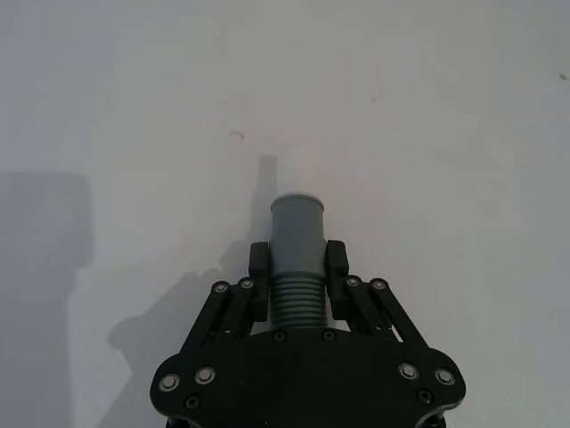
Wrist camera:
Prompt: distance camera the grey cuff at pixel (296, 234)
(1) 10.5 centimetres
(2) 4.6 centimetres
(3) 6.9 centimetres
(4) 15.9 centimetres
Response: (4) 15.9 centimetres

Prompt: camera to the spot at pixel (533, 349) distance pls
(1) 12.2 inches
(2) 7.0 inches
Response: (2) 7.0 inches

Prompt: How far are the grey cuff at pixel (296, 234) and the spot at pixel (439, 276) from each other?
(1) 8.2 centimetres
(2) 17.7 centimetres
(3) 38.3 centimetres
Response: (1) 8.2 centimetres

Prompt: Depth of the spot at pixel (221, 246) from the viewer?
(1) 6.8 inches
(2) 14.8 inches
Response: (1) 6.8 inches

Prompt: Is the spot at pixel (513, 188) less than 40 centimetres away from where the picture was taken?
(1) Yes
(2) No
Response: (1) Yes

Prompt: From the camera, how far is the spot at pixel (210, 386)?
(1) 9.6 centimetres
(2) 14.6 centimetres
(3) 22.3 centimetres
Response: (1) 9.6 centimetres

